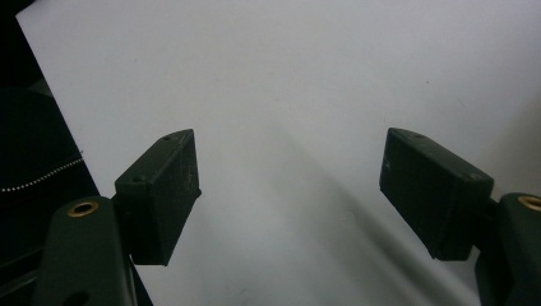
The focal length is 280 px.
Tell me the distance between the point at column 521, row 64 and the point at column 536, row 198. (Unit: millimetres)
It comes to 118 millimetres.
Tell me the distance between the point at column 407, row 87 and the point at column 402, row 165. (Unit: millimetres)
It comes to 82 millimetres.
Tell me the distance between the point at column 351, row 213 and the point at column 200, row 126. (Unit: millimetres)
It comes to 104 millimetres.
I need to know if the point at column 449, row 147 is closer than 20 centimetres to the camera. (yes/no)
Yes
